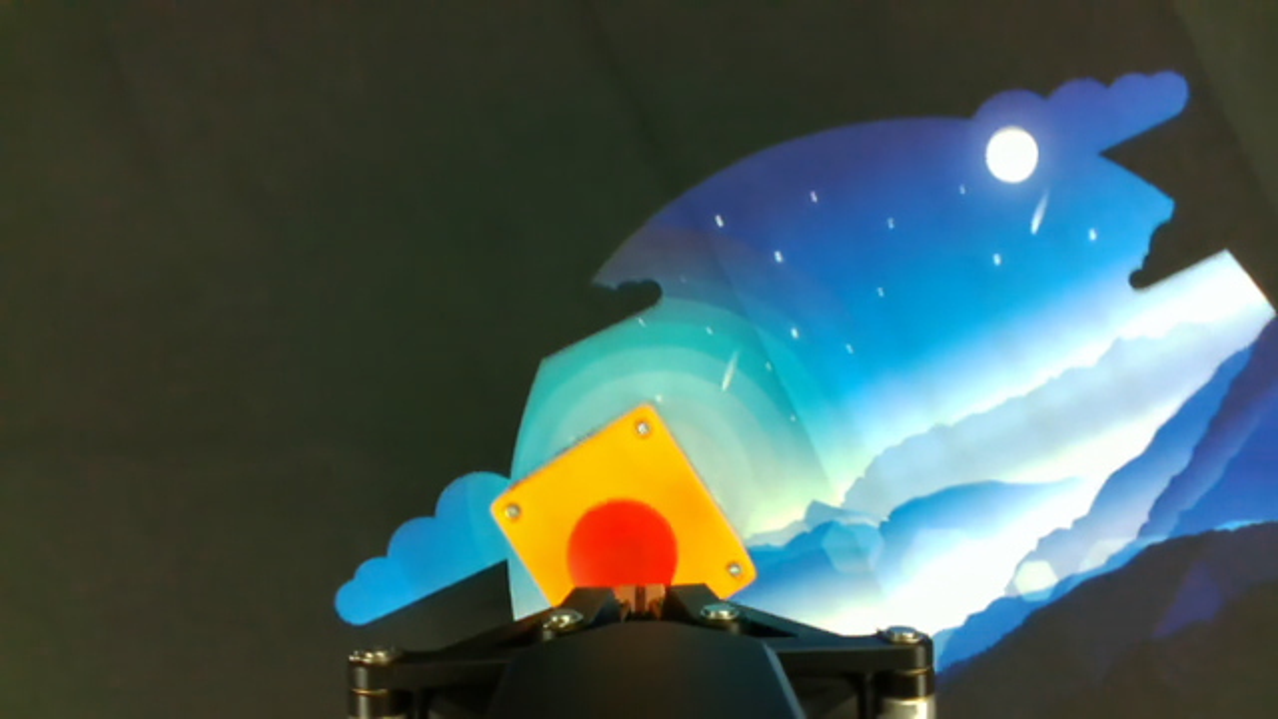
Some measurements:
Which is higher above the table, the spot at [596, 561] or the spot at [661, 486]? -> spot at [596, 561]
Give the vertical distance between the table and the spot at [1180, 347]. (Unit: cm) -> 0.0
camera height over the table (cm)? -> 38.9
